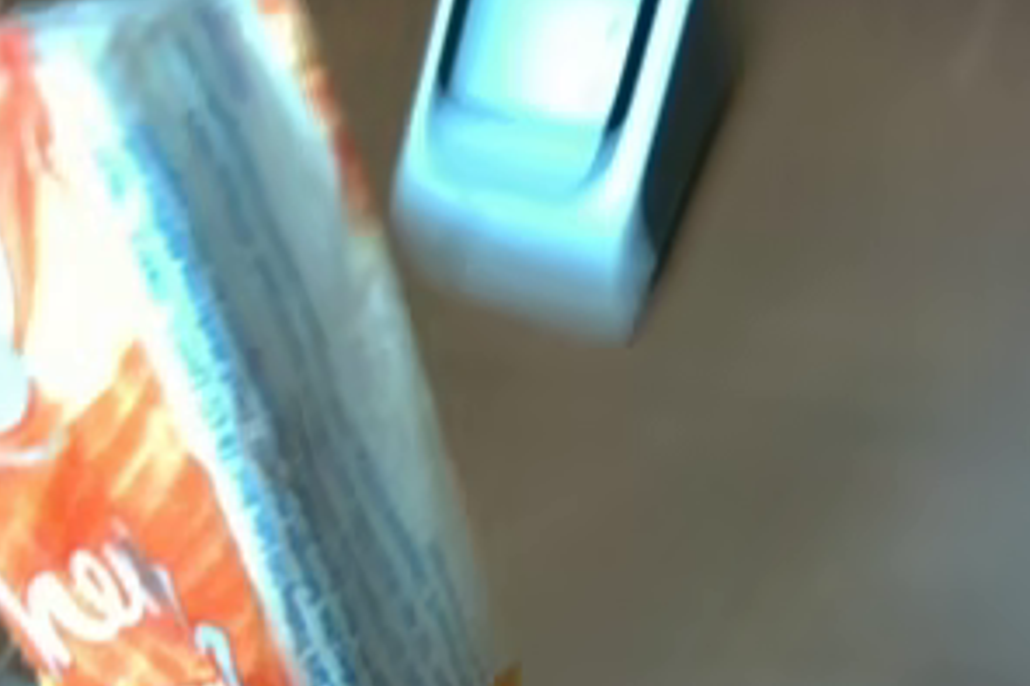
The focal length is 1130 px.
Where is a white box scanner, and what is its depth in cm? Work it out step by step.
Position in the image: (575, 74)
Edges: (433, 38), (717, 107)
Apparent size = sqrt((717 - 433)**2 + (107 - 38)**2) = 292 px
Real size ~ 10.0 cm
Distance = focal length * real size / apparent size = 1130 * 10.0 / 292 = 38.7 cm
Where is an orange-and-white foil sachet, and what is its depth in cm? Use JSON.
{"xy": [168, 405], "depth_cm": 8.0}
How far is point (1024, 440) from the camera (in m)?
0.341
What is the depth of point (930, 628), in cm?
33.9
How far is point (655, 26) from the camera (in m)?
0.346
